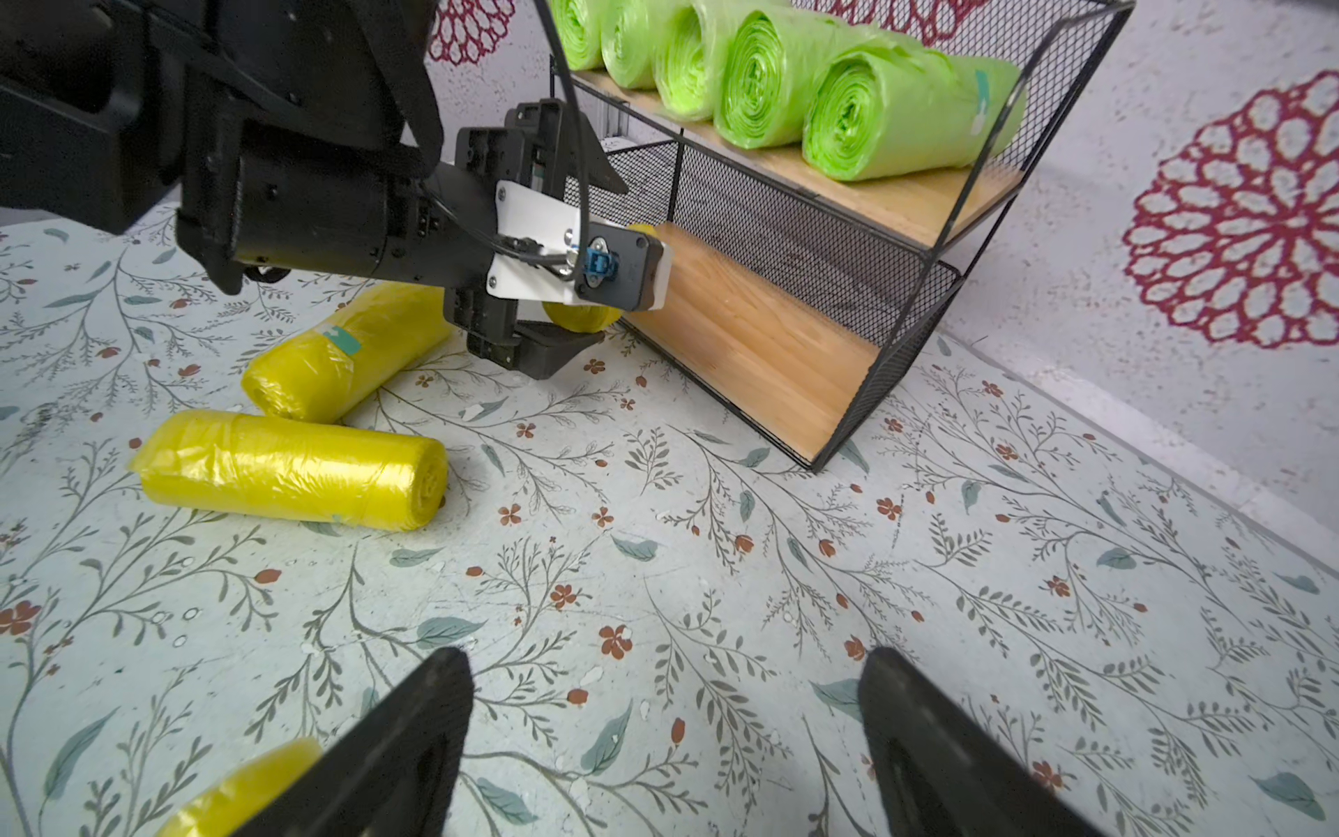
Next: overall length of the green roll at (909, 109). A rough figure will do.
Answer:
103 millimetres
Can you estimate how far the teal sticker at (337, 335) is from the yellow trash-bag roll at (262, 466)? A rough figure will do.
Answer:
89 millimetres
which is deeper the teal sticker at (337, 335) or the yellow trash-bag roll at (262, 466)
Answer:
The teal sticker
